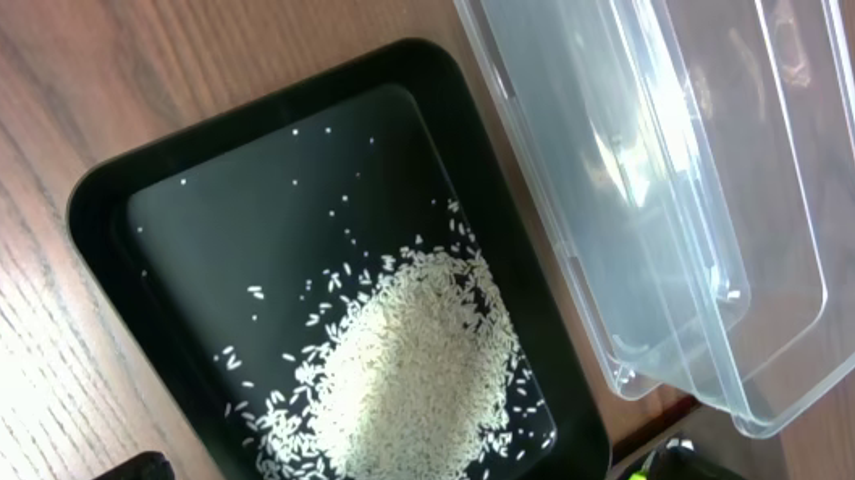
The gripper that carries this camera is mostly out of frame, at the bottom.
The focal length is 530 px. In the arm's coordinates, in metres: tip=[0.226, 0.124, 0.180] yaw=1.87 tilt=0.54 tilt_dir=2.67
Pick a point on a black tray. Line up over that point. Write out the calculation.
Black tray: pixel (202, 220)
Spot straight below the gripper: (264, 330)
Offset right in the image ≈ -0.029 m
Offset up in the image ≈ 0.055 m
Image right, in the arm's axes = (cos(yaw), sin(yaw)) = (cos(1.87), sin(1.87)) = (-0.295, 0.956)
Image up, in the arm's axes = (-sin(yaw), cos(yaw)) = (-0.956, -0.295)
Move = offset right × image right + offset up × image up = -0.029 × (-0.295, 0.956) + 0.055 × (-0.956, -0.295) = (-0.044, -0.044) m
New position = tip + move = (0.226, 0.124) + (-0.044, -0.044) = (0.182, 0.080) m
Length of the move = √((-0.044)² + (-0.044)²) = 0.062 m
Already lined up (within 0.02 m)? 0.062 ≥ 0.02, so no
